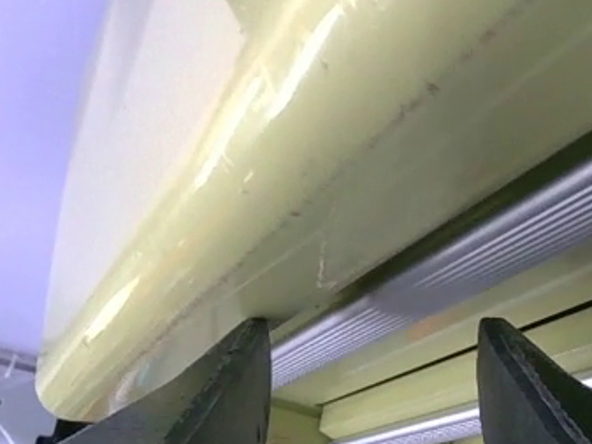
Depth of the surface at (157, 332) from the viewer? No need to be exact. Spell it out. Six inches.
How far from the camera would you say the surface at (362, 51) is? No need to be exact. Spell it out. Three inches.
Guess how far the surface at (468, 28) is from the lens. No need to be exact. Spell it out. Three inches.
